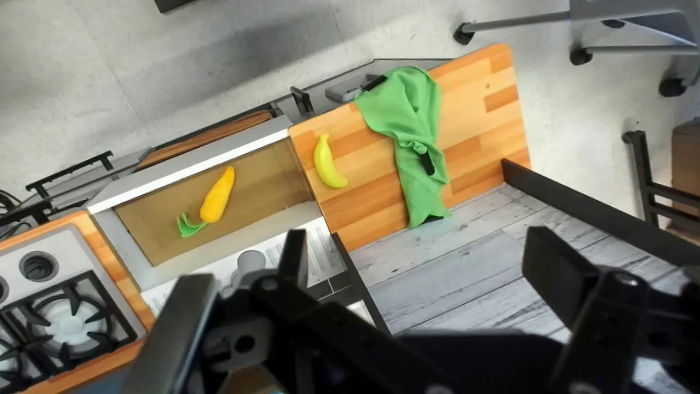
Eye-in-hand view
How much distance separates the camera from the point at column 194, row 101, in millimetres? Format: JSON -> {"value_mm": 1144}
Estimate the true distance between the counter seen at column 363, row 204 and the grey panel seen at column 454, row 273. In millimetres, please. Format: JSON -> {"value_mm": 196}
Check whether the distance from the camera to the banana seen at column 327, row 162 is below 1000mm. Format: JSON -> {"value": true}
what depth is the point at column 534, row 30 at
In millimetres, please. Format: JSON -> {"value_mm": 1224}
